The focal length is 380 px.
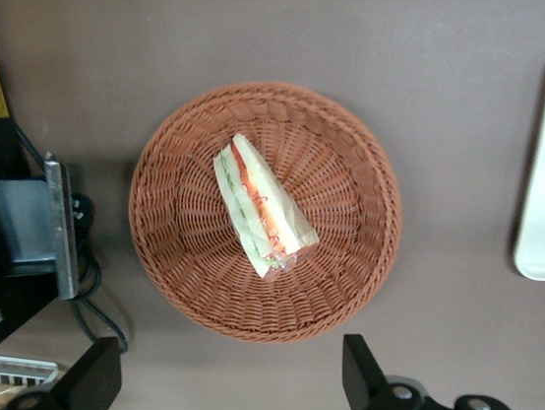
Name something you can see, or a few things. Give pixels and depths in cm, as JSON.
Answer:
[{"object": "sandwich", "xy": [261, 205], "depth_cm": 36.1}, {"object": "metal bracket", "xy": [57, 225], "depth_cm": 40.1}, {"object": "round reddish-brown wicker basket", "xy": [342, 184], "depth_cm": 43.3}]

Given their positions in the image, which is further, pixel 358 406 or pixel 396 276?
pixel 396 276

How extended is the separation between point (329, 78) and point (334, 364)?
0.37 meters

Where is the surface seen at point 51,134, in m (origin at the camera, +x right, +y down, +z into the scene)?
(-0.263, -0.084, 0.461)

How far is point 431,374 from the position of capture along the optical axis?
0.51 meters

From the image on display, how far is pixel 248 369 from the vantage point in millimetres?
531

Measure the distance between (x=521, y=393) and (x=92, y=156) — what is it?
25.24 inches

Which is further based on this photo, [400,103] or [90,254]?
[90,254]

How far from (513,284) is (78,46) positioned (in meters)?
0.58

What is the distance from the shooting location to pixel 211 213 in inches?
17.93

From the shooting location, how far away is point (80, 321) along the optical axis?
1.713 ft

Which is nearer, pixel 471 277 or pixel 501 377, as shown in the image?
pixel 471 277

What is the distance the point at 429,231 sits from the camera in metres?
0.45

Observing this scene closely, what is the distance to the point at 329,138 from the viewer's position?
411 millimetres

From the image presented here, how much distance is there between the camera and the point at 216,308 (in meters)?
0.47

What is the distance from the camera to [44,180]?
1.350 feet

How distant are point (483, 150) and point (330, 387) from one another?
1.213ft

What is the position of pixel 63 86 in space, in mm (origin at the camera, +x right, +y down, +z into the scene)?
(-239, -136, 444)
